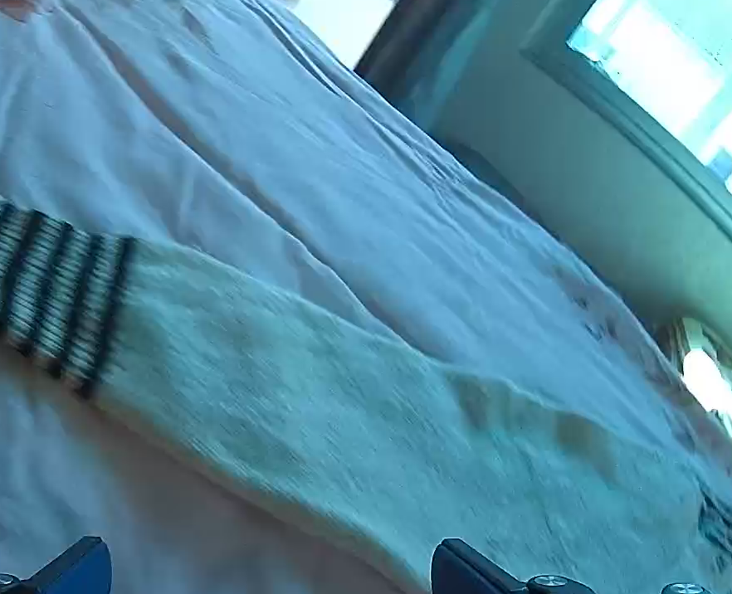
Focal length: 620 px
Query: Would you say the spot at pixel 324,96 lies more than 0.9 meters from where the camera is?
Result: no
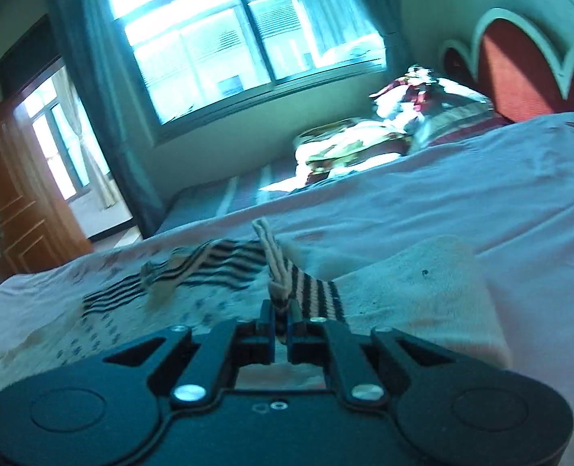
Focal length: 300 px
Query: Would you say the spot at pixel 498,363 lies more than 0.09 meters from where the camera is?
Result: yes
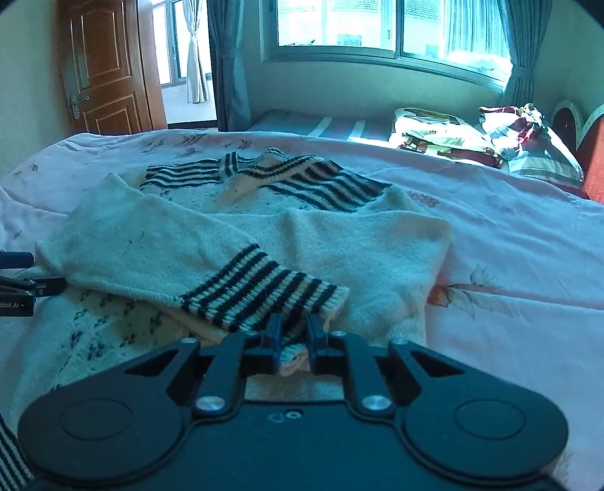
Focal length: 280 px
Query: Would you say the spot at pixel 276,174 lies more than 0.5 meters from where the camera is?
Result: no
